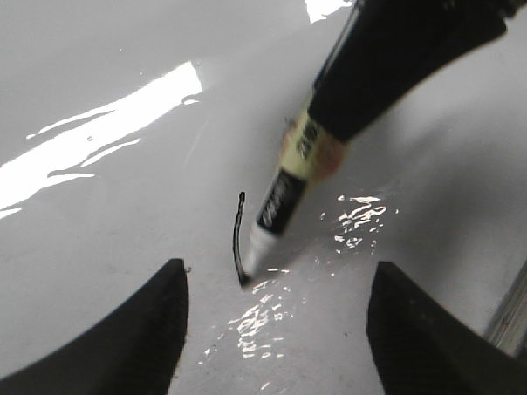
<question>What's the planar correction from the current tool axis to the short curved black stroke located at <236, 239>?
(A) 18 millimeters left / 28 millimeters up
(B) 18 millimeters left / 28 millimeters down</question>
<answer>B</answer>
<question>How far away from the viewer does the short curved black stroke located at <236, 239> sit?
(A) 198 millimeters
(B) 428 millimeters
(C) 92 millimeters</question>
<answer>A</answer>
